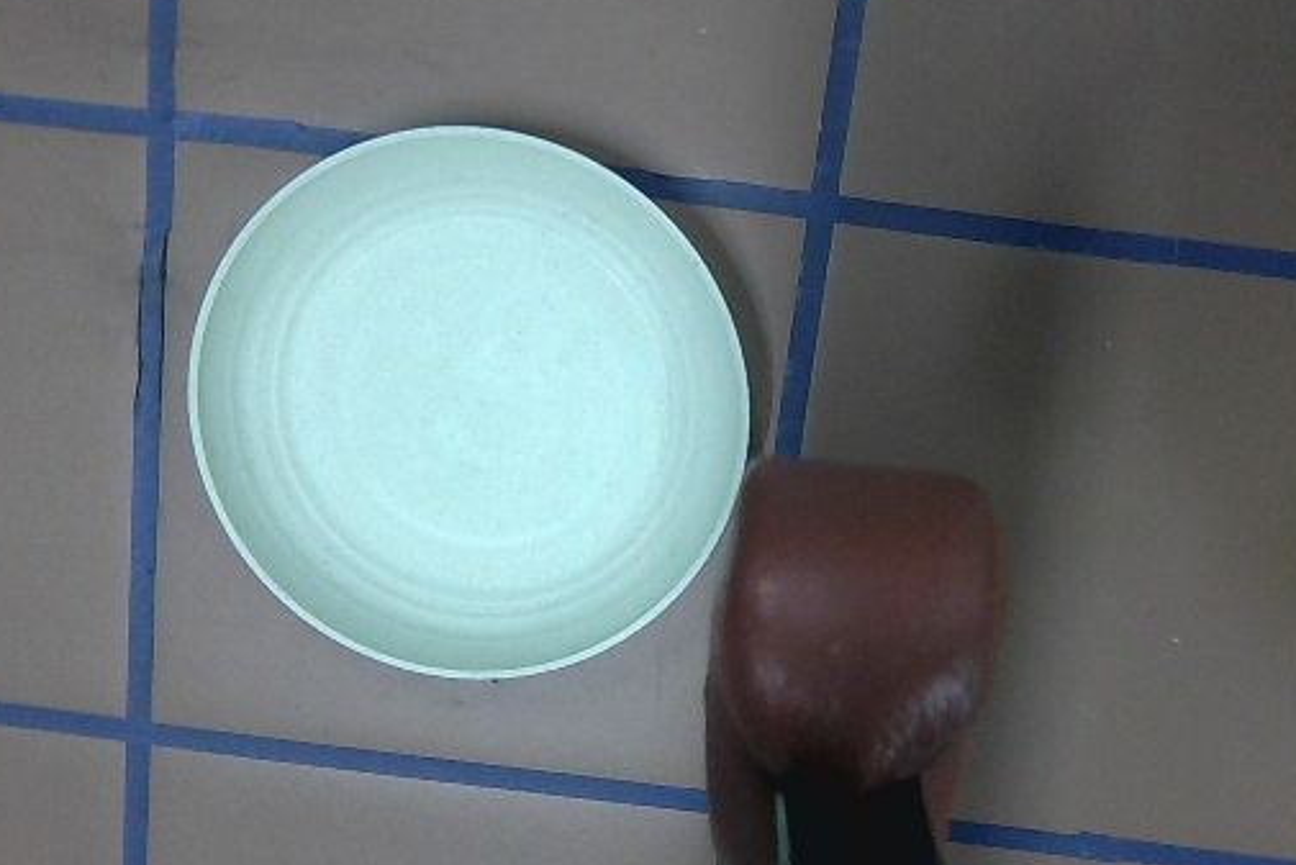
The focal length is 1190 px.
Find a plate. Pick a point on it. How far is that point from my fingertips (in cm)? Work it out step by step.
Where the fingertips would meet: at (845, 843), depth ≈ 16.0 cm
Plate: at (470, 376), depth ≈ 44.6 cm
Ahead = object depth - fingertip depth = 44.6 - 16.0 = 28.6 cm
Right of the fingertips ≈ -12.0 cm
Down from the fingertips ≈ -7.2 cm
Total distance = sqrt(ahead^2 + right^2 + down^2) = sqrt(28.6^2 + (-12.0)^2 + (-7.2)^2) = 31.8 cm
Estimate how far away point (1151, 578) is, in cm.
46.2
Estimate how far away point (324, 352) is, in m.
0.443
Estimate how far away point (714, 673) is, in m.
0.164
